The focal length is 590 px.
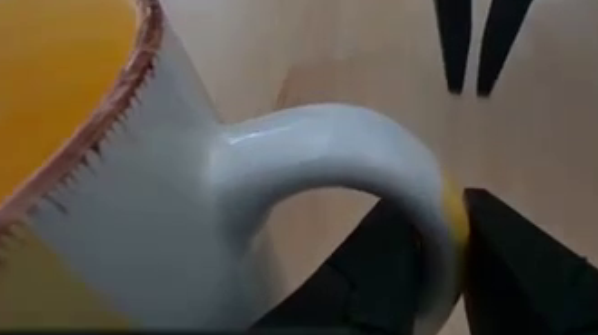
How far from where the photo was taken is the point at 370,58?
24.0 cm

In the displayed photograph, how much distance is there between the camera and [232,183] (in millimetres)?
93

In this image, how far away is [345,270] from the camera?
2.88 inches

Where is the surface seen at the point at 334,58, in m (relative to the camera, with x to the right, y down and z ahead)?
(0.015, -0.046, 0.247)

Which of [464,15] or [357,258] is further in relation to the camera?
[464,15]

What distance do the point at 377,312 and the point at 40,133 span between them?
103 mm

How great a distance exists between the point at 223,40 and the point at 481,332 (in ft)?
0.725

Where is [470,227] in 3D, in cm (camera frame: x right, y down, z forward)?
(2.7, 0.9, 8.9)

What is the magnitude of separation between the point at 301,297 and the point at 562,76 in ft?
0.557

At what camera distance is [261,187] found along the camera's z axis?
92 mm

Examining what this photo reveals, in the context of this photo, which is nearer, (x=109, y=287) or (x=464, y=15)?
(x=109, y=287)

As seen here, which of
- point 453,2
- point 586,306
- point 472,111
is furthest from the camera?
point 472,111

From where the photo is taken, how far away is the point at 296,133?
0.297ft

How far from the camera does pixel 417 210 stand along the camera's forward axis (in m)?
0.087

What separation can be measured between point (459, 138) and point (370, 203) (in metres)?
0.039

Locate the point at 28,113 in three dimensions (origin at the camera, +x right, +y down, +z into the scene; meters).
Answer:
(-0.059, -0.012, 0.140)

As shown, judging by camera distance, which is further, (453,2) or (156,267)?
(453,2)

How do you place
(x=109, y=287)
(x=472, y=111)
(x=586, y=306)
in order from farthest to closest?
(x=472, y=111) → (x=109, y=287) → (x=586, y=306)

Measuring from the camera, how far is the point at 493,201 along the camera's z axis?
95 millimetres

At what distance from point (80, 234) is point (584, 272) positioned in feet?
0.209

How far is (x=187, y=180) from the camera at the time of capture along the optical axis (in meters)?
0.091

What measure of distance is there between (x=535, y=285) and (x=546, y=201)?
0.115 meters

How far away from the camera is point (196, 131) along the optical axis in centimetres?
9.3
